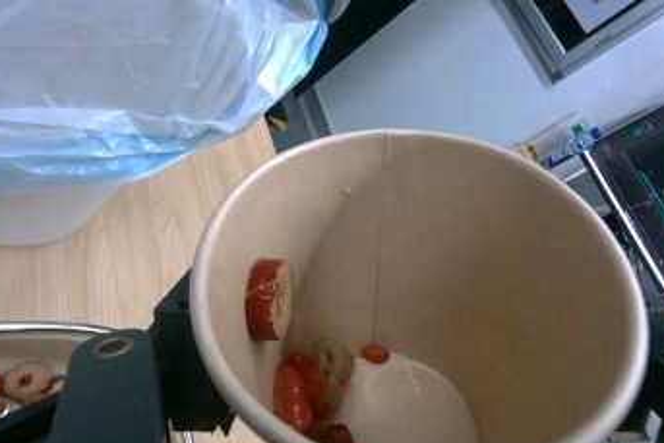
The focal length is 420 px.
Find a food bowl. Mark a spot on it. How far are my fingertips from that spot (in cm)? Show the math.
Where the fingertips would meet: pixel (390, 256), depth ≈ 11.2 cm
Food bowl: pixel (459, 264), depth ≈ 11.8 cm
Ahead = object depth - fingertip depth = 11.8 - 11.2 = 0.6 cm
Right of the fingertips ≈ 2.0 cm
Down from the fingertips ≈ 0.3 cm
Total distance = √(ahead² + right² + down²) = √(0.6² + 2.0² + 0.3²) = 2.1 cm
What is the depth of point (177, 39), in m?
0.154
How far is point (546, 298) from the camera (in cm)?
9.0
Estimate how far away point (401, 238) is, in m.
0.122
